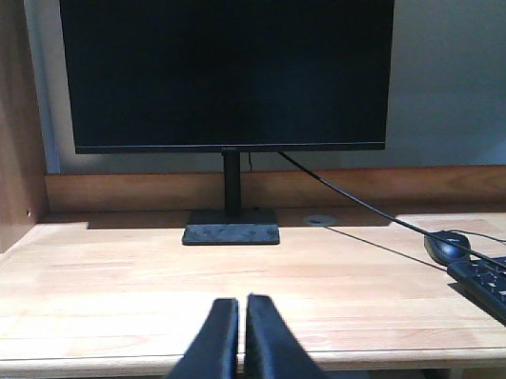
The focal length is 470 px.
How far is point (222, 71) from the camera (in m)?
0.783
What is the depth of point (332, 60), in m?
0.777
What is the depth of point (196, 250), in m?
0.794
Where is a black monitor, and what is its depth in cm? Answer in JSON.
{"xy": [226, 76], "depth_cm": 78.5}
